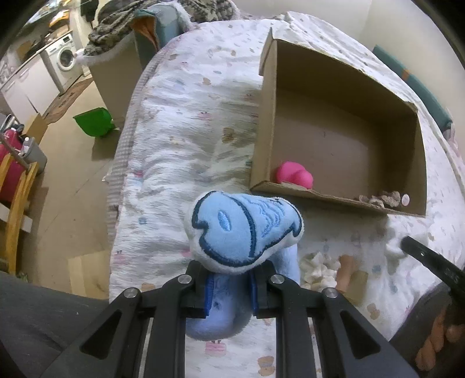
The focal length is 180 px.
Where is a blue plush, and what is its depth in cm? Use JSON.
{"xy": [243, 228], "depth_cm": 7.8}
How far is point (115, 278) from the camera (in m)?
0.164
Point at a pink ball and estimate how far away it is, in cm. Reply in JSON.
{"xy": [293, 176], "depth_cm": 21.2}
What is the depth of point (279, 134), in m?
0.246
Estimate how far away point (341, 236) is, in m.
0.213
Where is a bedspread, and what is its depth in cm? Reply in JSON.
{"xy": [180, 151], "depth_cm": 24.3}
